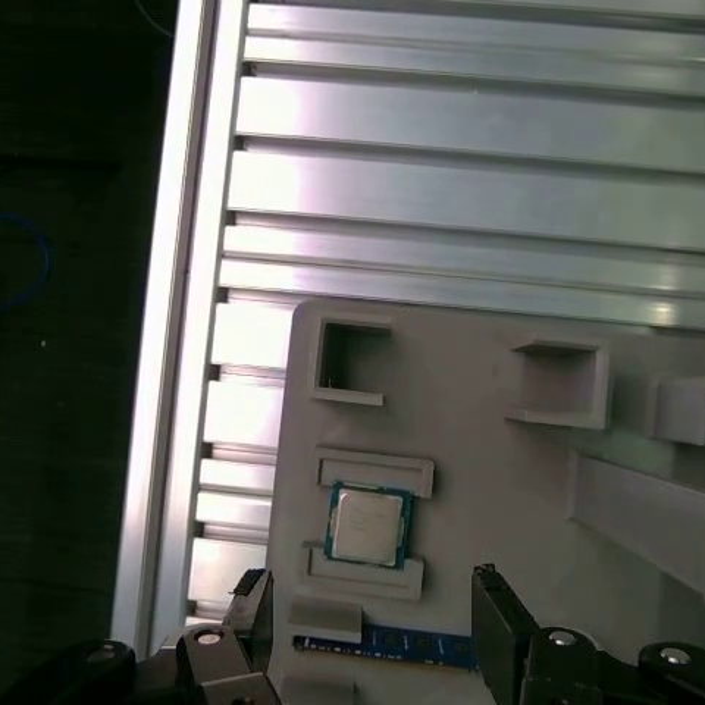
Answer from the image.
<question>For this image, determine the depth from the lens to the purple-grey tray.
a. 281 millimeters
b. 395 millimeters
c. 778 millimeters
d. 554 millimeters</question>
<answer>a. 281 millimeters</answer>
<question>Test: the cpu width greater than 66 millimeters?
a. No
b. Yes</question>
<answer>a. No</answer>
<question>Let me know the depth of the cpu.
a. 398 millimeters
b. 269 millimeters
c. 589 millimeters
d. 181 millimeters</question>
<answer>b. 269 millimeters</answer>
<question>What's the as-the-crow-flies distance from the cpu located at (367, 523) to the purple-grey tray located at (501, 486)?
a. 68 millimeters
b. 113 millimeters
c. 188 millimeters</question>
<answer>a. 68 millimeters</answer>
